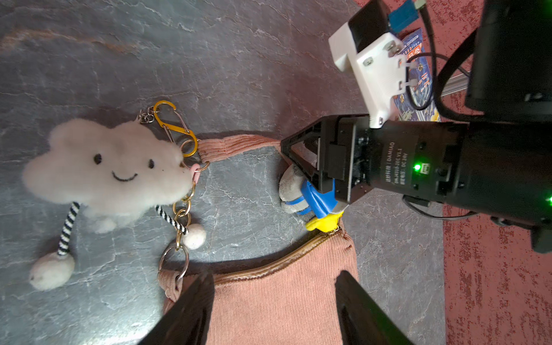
Operator: How far across, left or right, is the white cloud decoration located at column 110, row 170 from the jaws? Reply in plain English.
Robot: I'd say 0.118 meters to the left.
Operator: What is the full left/right, up/down, forward/back move of the jaws toward the bag located at column 277, row 299? Reply in plain English.
Robot: 0.005 meters to the right, 0.137 meters down and 0.076 meters forward to reach the bag located at column 277, row 299.
Operator: am i left of the pink strap located at column 236, row 143
Robot: No
Operator: From the tips of the fingers, how far forward along the approach axis is the blue-and-yellow toy located at column 316, row 202? Reply in plain English.
Robot: Estimated 0.105 meters.
Operator: how far left or right do the fingers have to go to be in line with the blue-and-yellow toy located at column 316, row 202
Reply in plain English.
Robot: 0.045 meters to the right.
